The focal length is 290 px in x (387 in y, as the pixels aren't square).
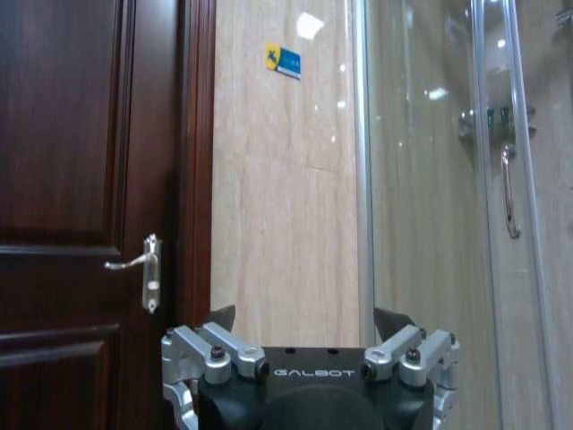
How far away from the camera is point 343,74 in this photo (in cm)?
99.4

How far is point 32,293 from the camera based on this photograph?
639 millimetres

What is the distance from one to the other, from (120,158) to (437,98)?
33.90 inches

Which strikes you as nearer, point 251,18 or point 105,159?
point 105,159

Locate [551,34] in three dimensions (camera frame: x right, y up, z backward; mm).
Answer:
(1122, 598, -1247)

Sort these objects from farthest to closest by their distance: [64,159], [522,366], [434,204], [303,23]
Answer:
[303,23], [434,204], [64,159], [522,366]

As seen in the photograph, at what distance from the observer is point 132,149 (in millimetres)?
755

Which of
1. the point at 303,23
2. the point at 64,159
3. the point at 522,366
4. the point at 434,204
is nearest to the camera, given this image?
the point at 522,366

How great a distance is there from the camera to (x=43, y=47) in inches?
26.72

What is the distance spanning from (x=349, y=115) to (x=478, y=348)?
2.096 ft

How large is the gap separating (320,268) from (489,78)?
0.565m

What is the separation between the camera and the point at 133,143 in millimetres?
757

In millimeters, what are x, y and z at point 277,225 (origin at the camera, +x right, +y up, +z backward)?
(-36, -11, -838)

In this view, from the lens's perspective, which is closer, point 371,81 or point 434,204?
point 434,204

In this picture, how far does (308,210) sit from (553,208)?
3.524 ft

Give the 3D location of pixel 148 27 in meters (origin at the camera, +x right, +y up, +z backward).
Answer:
(-0.388, 0.394, -0.789)

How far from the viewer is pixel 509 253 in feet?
2.093

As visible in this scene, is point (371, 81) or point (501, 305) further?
point (371, 81)

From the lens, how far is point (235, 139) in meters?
0.800

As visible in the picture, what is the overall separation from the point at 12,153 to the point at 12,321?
273 millimetres

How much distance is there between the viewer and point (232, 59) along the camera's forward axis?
2.691 ft

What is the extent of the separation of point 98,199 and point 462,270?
905 millimetres

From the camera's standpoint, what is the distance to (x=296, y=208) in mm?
873
